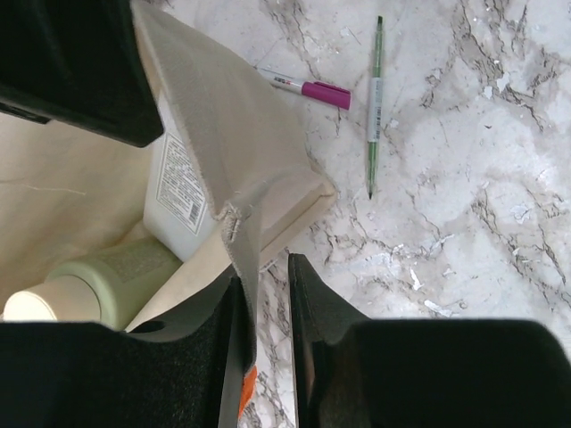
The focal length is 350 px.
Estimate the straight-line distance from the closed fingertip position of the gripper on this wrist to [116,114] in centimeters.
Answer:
8.0

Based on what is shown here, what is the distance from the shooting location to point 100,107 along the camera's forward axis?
10.4 centimetres

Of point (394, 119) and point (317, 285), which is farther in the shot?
point (394, 119)

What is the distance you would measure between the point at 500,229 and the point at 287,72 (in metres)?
0.211

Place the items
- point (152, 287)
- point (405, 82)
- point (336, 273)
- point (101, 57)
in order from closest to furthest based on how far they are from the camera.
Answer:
point (101, 57) → point (405, 82) → point (152, 287) → point (336, 273)

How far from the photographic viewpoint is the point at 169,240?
12.26 inches

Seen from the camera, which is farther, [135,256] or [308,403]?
[135,256]

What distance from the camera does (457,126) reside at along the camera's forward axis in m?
0.260

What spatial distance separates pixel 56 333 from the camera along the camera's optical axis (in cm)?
3.3

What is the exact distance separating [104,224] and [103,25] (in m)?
0.261

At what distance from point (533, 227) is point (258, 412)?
12.37 inches

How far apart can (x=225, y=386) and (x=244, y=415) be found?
35.3 centimetres

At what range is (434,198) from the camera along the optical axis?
0.275 meters

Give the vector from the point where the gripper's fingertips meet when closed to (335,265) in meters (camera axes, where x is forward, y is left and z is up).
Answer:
(0.163, -0.048, -0.023)

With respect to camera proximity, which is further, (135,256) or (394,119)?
(135,256)

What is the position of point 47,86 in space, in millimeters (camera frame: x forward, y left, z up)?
(91, 63, 35)

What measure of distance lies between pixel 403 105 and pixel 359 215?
0.308 feet

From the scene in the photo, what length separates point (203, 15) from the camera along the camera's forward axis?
0.313 metres

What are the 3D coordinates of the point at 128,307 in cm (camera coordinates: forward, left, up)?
(26.5, 12.2, -6.7)

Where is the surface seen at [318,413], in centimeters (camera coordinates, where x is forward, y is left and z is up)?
(6.2, -0.5, -3.5)

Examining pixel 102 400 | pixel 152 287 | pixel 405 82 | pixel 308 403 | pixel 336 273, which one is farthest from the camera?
pixel 336 273

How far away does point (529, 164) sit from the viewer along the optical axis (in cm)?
24.9

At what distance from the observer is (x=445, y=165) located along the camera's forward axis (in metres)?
0.268

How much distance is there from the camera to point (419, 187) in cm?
27.7

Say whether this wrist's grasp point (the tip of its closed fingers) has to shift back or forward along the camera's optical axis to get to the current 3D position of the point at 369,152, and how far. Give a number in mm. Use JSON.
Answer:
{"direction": "forward", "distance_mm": 130}

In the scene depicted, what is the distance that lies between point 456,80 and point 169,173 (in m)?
0.225

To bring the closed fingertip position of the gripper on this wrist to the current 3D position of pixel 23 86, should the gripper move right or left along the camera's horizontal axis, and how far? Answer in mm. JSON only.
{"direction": "left", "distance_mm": 59}
